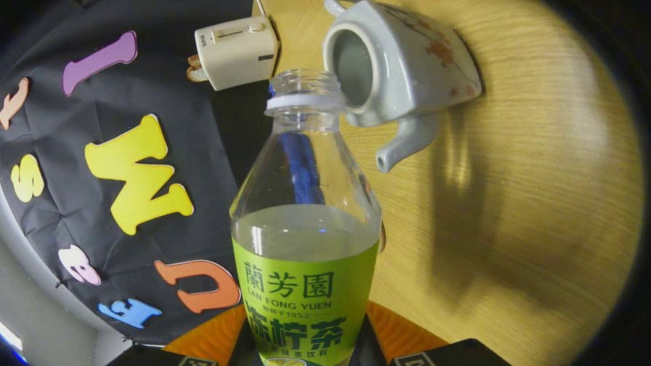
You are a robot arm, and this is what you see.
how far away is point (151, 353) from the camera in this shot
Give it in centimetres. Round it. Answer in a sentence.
Point (151, 353) is at a depth of 5 centimeters.
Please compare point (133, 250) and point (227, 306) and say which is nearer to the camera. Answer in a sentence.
In this photo, of point (133, 250) and point (227, 306), the one closer to the camera is point (133, 250).
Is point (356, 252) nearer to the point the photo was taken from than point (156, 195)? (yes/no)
yes
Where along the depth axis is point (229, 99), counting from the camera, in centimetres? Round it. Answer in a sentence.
The depth of point (229, 99) is 53 centimeters.
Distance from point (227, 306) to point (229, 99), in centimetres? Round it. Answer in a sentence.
The segment joining point (229, 99) and point (227, 306) has a length of 76 centimeters.
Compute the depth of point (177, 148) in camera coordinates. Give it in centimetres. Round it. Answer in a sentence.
Point (177, 148) sits 52 centimeters from the camera.
